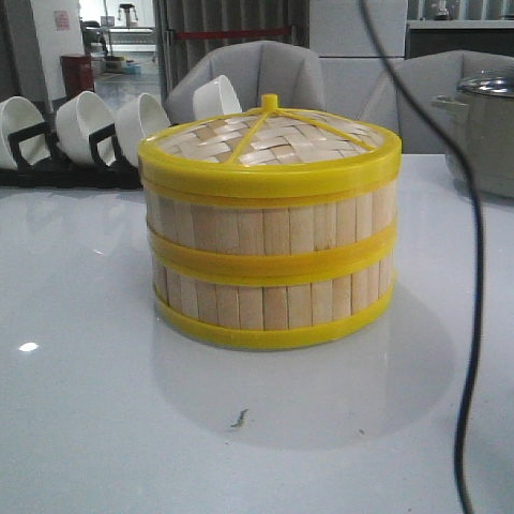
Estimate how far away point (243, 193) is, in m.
0.354
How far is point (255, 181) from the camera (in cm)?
35.1
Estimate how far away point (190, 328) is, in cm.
41.3
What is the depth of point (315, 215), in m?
0.369
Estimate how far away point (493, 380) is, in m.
0.372
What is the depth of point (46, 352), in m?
0.405
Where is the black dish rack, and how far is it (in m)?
(40, 162), 0.849 m
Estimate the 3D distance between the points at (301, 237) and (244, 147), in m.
0.079
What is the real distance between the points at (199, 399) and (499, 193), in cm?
49.9
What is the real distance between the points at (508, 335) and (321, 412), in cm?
17.6
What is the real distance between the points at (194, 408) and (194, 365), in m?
0.047
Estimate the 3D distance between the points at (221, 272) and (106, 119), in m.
0.585
